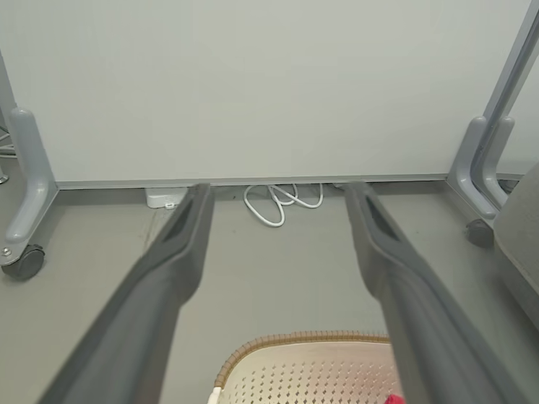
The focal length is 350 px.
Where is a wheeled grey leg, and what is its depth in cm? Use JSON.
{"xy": [13, 254], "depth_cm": 58.2}
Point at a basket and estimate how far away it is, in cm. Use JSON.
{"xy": [305, 375], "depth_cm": 44.6}
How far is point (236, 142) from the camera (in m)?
0.745
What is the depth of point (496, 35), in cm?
70.7
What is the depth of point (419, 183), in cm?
99.3
